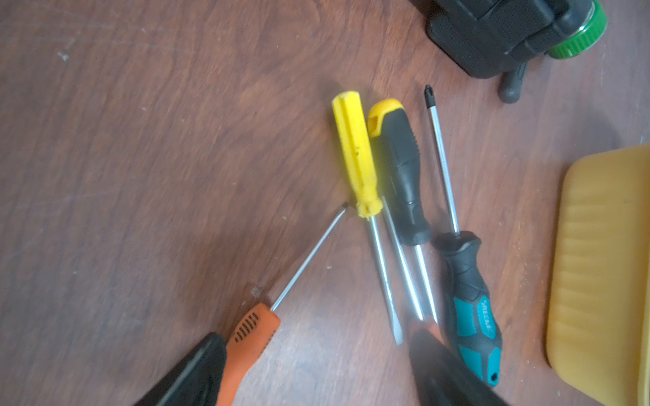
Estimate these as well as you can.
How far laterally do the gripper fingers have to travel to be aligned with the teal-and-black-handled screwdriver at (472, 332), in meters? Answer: right by 0.11 m
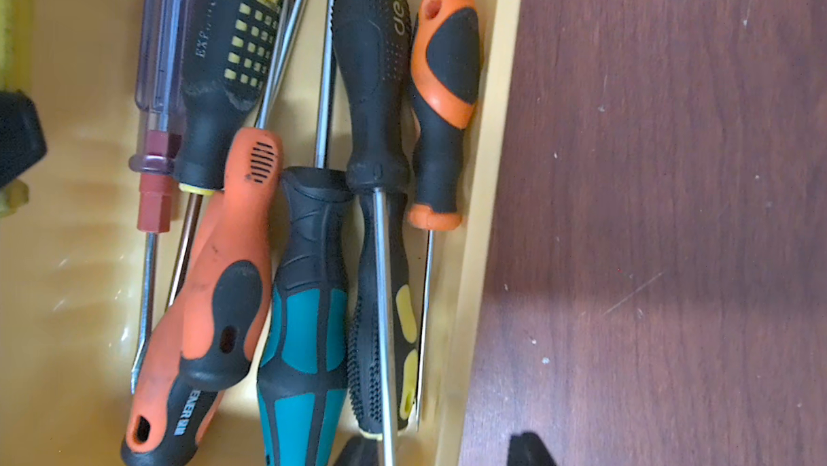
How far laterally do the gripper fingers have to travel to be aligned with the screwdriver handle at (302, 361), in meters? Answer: left by 0.05 m
